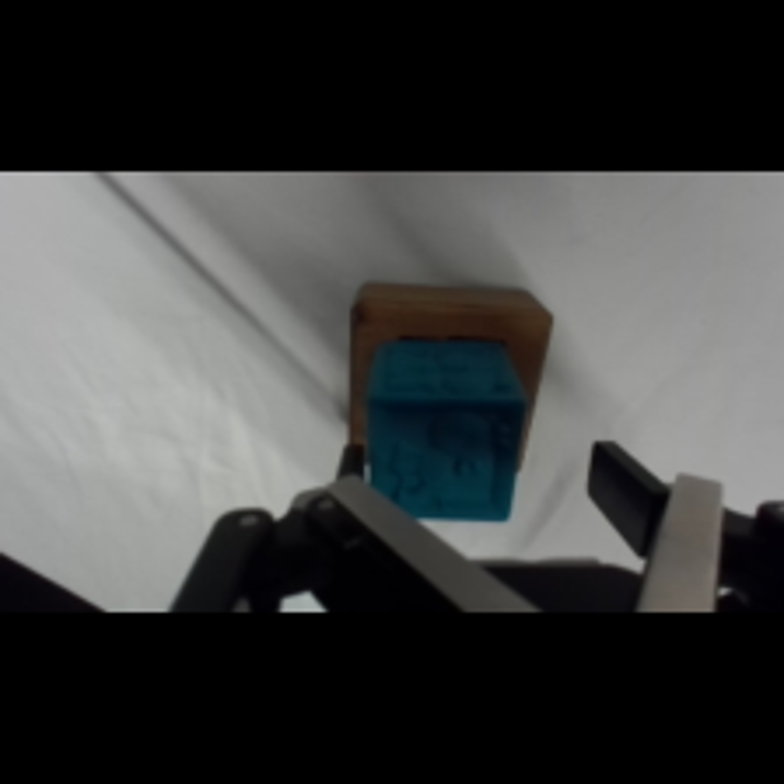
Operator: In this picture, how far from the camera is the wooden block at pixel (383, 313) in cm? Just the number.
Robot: 18.0
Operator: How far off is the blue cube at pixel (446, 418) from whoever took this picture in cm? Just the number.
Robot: 13.9
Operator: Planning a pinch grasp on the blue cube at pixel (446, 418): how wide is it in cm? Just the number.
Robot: 5.2
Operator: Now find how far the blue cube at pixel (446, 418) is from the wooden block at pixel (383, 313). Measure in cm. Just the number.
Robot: 6.3
